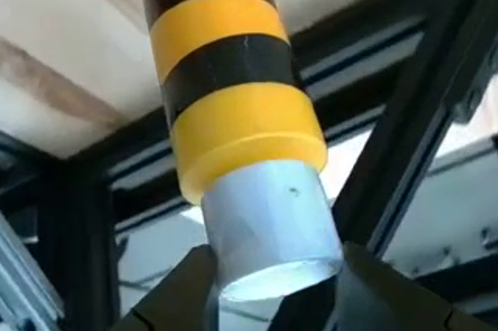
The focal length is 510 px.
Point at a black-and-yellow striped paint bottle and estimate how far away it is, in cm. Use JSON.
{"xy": [249, 146], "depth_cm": 9.8}
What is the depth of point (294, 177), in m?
0.098
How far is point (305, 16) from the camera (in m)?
0.221
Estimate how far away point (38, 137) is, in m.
0.264
